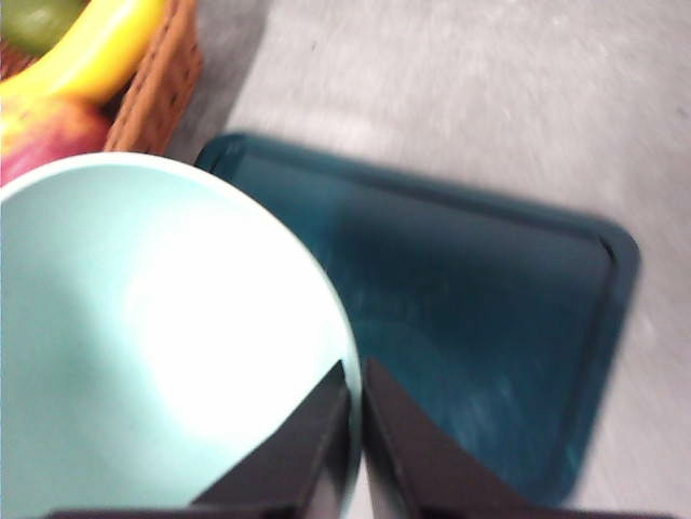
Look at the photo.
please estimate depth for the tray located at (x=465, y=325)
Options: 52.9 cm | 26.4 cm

26.4 cm

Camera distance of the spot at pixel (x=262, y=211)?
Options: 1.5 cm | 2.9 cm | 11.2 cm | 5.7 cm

11.2 cm

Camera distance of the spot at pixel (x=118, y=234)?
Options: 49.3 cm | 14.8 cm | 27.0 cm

14.8 cm

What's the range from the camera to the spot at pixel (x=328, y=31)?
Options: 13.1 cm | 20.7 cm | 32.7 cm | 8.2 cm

32.7 cm

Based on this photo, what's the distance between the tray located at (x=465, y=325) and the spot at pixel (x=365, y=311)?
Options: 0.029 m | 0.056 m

0.056 m

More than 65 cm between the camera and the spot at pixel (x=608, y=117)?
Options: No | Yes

No

